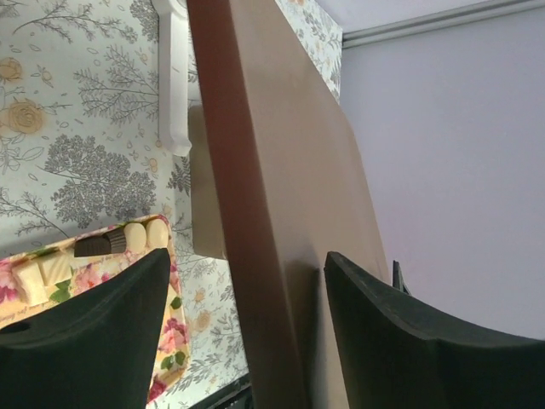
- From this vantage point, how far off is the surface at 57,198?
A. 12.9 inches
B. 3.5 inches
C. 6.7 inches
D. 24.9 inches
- A
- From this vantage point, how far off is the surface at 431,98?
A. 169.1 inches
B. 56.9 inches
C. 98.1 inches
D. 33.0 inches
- D
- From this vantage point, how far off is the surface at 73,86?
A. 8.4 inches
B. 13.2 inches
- B
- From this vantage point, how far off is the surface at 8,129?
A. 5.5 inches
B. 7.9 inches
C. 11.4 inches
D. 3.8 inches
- C
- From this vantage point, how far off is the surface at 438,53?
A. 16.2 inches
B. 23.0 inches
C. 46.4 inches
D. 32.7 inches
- D
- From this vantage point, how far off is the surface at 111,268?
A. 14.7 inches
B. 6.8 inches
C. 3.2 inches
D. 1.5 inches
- A
